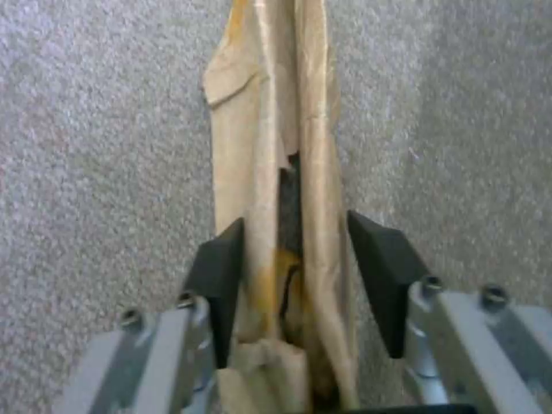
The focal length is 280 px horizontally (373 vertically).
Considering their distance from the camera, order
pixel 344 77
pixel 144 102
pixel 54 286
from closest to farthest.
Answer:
1. pixel 54 286
2. pixel 144 102
3. pixel 344 77

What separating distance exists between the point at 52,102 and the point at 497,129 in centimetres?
27.5

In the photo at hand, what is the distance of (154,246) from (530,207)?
0.24 metres

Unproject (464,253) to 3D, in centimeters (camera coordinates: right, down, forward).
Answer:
(11.6, 2.3, 17.3)

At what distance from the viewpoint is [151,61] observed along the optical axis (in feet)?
0.51

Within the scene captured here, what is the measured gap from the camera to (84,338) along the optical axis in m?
0.12

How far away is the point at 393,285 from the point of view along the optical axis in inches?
3.23

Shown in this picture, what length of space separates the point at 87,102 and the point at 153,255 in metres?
0.07

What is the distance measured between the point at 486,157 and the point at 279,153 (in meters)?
0.16

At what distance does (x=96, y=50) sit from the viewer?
5.97 inches

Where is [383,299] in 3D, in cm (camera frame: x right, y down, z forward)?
(3.3, 2.2, 8.7)

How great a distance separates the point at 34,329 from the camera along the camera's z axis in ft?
0.40

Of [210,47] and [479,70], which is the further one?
[479,70]

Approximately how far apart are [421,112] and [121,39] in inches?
7.36

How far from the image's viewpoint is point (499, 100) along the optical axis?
0.672 ft

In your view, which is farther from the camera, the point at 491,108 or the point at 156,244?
the point at 491,108

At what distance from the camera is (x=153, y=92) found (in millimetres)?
153

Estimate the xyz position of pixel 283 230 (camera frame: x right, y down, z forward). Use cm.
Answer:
(0.4, 0.9, 13.0)

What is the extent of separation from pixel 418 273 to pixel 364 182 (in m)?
0.09

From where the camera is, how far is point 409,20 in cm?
20.3

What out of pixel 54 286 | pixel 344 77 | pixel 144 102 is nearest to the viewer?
pixel 54 286

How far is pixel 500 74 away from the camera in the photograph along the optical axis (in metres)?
0.21

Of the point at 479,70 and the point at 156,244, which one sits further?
the point at 479,70
